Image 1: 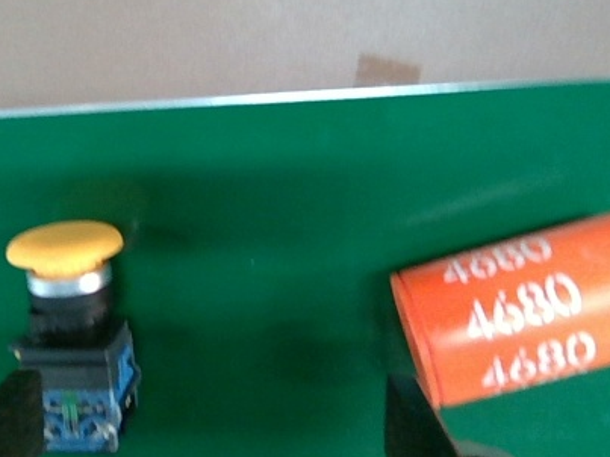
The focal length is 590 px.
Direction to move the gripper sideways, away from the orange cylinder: left.
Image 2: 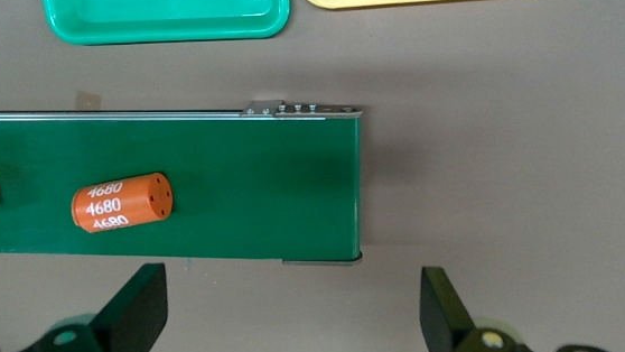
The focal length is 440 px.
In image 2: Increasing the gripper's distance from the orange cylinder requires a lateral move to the right.
